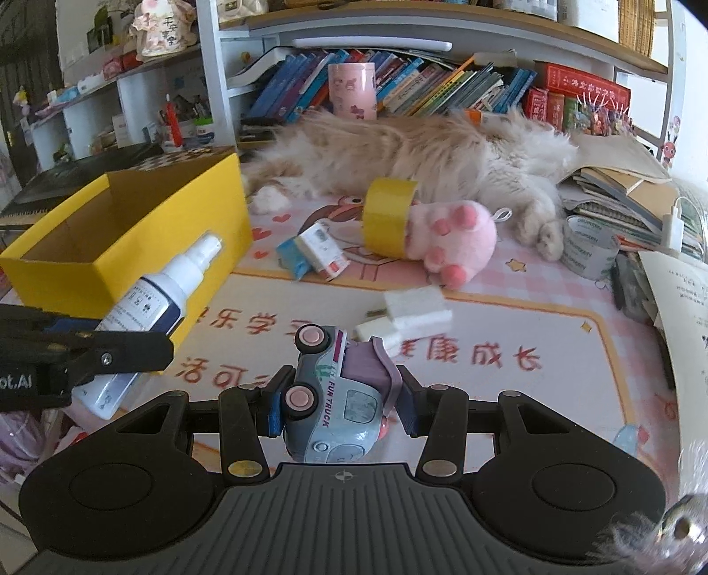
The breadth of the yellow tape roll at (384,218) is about 42 mm.
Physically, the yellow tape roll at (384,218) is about 76 mm in length.
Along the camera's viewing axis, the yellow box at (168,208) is 234 mm out.
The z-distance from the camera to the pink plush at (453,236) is 284 mm.
